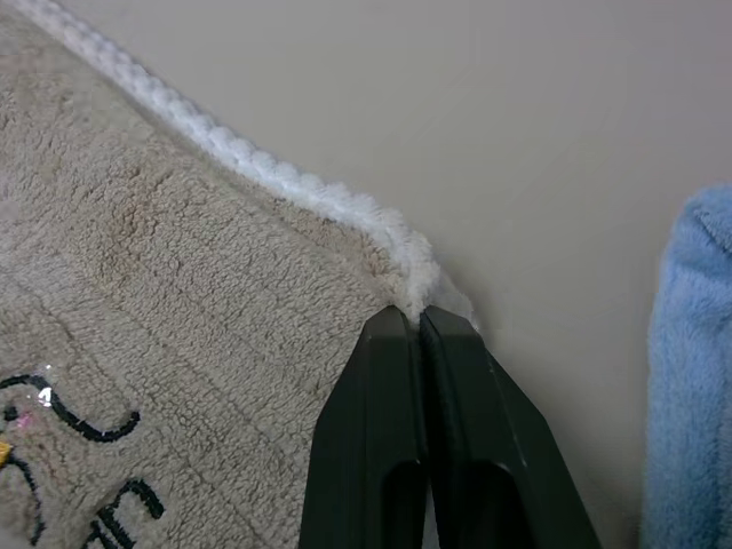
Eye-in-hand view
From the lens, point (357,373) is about 2.8 in away.
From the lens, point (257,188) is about 4.5 in away.
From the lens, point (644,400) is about 3.8 in away.
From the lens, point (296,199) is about 4.3 in away.
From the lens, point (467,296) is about 4.4 in away.
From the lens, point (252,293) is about 4.0 in away.
